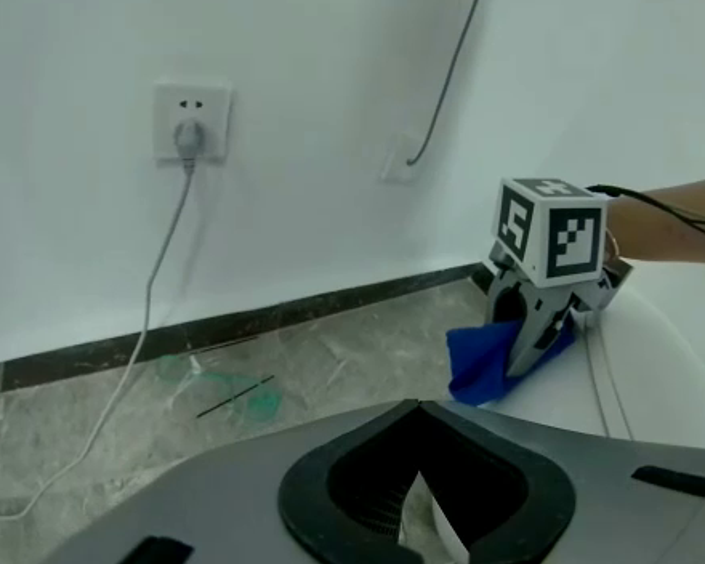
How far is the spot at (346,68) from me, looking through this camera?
~25.3 cm

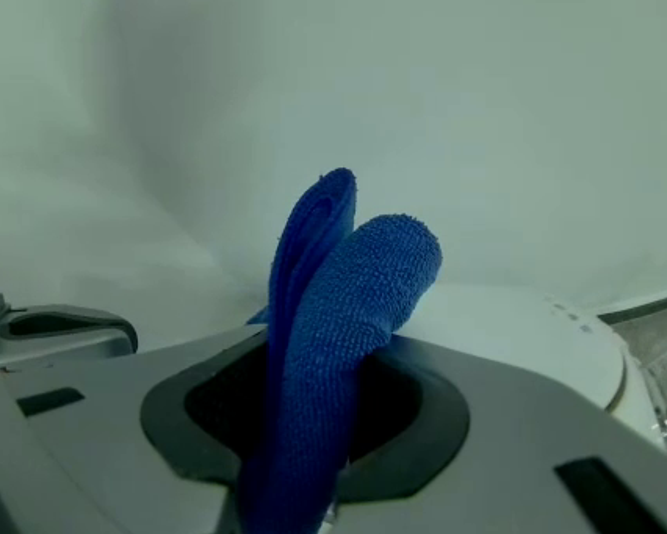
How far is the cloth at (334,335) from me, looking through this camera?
~8.3 cm

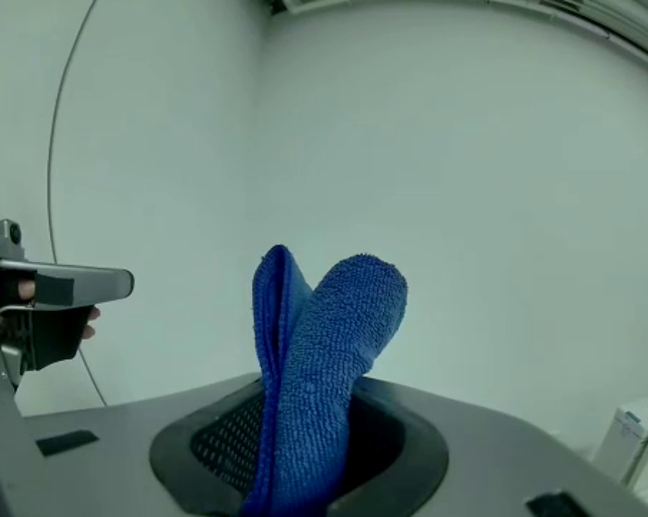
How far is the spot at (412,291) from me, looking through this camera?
~74.2 cm

